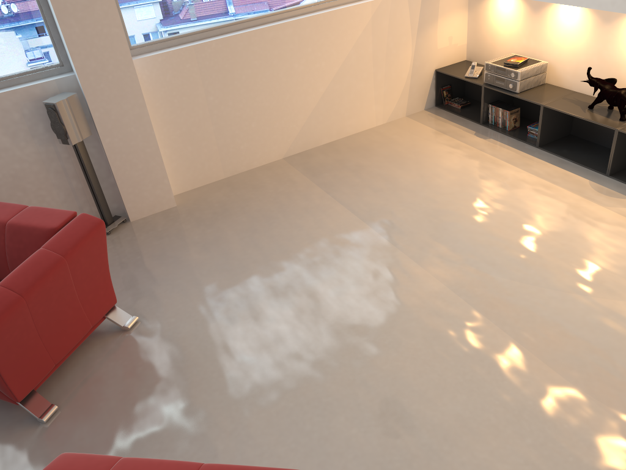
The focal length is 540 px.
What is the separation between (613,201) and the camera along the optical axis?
392 centimetres

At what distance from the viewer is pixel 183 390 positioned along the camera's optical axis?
2.93 meters

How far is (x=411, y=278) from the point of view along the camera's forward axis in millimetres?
3478

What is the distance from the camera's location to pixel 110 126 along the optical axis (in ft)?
13.4

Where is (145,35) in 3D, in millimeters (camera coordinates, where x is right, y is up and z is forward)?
(-1310, 1553, 4232)

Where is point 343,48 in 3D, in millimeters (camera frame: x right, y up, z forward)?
(277, 1704, 4962)

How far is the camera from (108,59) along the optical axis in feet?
12.7

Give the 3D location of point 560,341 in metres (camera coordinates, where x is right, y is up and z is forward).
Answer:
(1.32, -0.57, 2.89)

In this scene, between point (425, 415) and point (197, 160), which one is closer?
point (425, 415)

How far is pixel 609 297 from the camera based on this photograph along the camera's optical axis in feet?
10.3

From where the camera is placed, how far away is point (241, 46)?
14.8ft

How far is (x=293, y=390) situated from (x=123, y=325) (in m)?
1.23

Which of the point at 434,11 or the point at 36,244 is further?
the point at 434,11

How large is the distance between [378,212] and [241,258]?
1.11m

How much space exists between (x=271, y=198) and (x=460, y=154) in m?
1.72

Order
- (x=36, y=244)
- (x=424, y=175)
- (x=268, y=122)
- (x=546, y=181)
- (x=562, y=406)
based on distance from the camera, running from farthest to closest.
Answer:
1. (x=268, y=122)
2. (x=424, y=175)
3. (x=546, y=181)
4. (x=36, y=244)
5. (x=562, y=406)

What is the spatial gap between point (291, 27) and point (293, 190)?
139cm

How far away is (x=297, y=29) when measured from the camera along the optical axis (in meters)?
4.67

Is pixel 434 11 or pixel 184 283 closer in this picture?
pixel 184 283

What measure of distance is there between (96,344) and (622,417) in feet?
9.41

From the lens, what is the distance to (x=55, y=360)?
3.00 metres

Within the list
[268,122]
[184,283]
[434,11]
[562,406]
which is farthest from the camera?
[434,11]

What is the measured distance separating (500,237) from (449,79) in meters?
2.57
